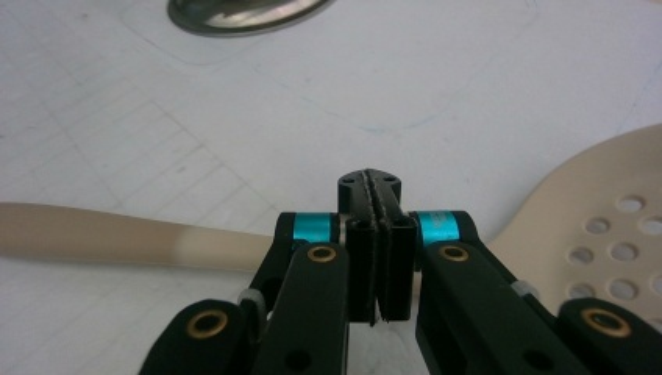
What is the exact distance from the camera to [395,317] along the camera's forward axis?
0.250 feet

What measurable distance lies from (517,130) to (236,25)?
0.636 ft

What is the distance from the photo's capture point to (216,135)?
0.179 metres

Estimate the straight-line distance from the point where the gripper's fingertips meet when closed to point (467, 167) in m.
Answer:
0.065

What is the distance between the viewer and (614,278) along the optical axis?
91 mm

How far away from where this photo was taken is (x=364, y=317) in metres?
0.078

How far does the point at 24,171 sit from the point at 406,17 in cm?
24.4

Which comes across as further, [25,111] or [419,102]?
[25,111]

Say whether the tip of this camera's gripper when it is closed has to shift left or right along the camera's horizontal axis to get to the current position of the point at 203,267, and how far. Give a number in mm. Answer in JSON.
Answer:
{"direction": "left", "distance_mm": 55}

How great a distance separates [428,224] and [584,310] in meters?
0.032

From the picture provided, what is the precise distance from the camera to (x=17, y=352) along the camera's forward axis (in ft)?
0.398

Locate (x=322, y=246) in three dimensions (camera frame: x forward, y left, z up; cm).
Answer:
(7.2, 0.2, -1.3)

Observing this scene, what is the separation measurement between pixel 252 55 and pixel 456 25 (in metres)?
0.134

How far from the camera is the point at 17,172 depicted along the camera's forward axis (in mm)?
177

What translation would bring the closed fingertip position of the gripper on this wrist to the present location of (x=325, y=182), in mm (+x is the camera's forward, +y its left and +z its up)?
(40, 12, 9)

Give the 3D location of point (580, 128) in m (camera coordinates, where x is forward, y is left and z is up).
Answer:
(0.156, -0.115, 0.027)

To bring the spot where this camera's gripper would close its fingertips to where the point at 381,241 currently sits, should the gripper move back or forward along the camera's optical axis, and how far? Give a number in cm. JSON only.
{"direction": "back", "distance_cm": 3.7}

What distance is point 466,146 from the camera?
0.516ft

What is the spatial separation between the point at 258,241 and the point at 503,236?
0.077 metres

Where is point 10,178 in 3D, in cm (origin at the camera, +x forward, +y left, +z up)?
(17.5, 16.6, 0.4)

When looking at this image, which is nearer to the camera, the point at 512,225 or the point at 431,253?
the point at 431,253

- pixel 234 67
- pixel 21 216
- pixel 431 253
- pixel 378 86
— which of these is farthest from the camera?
pixel 234 67

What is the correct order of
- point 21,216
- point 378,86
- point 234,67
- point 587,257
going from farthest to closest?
1. point 234,67
2. point 378,86
3. point 21,216
4. point 587,257

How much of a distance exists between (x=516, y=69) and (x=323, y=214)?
6.39 inches

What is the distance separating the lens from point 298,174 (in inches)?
6.18

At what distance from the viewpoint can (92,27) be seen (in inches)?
10.64

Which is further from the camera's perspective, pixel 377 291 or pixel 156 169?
pixel 156 169
